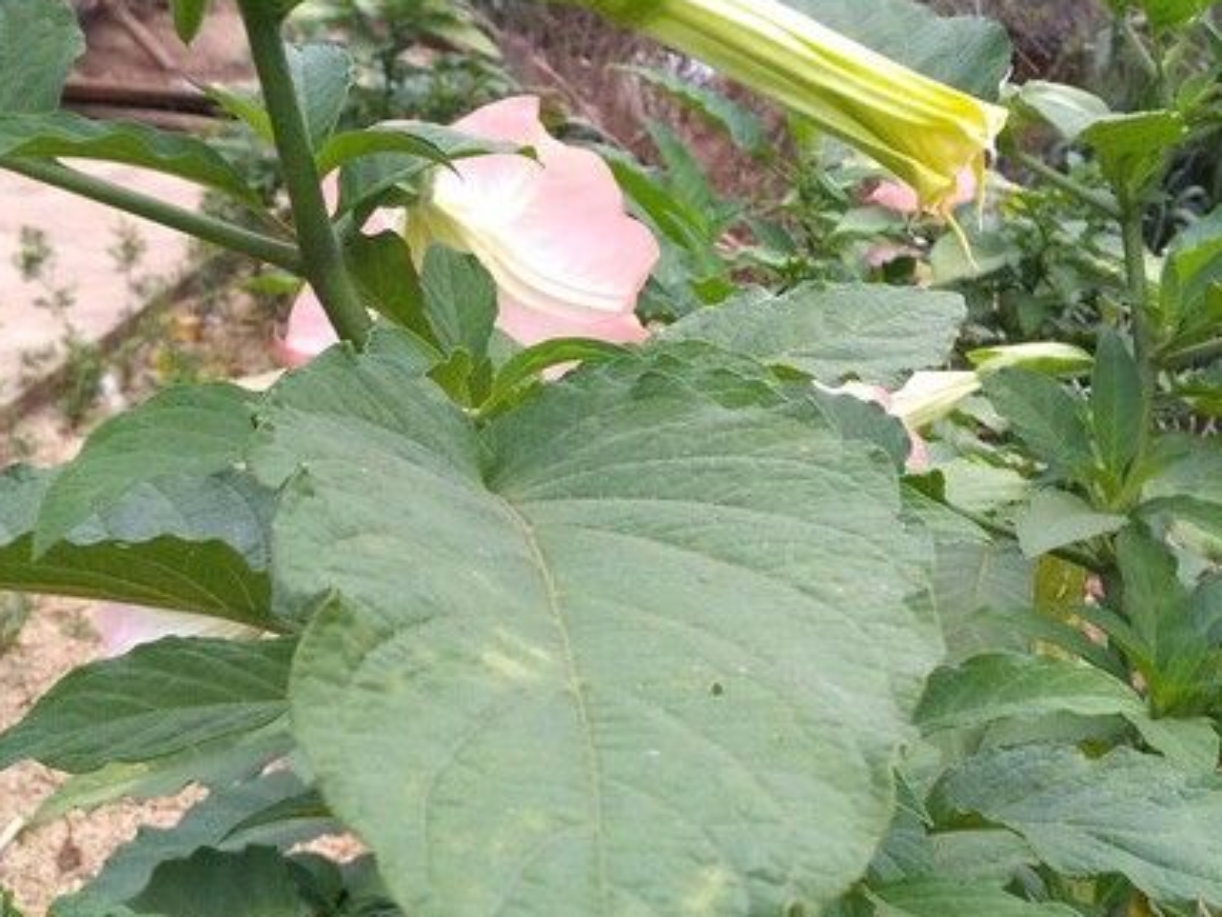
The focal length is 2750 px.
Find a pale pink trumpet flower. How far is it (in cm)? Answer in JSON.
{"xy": [523, 238], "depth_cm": 106.2}
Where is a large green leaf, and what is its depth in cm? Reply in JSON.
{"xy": [1169, 827], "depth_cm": 96.2}
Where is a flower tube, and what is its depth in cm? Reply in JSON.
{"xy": [700, 24], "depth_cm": 91.6}
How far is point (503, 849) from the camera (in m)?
0.648
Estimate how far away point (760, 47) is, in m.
0.915
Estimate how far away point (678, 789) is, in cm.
66.8
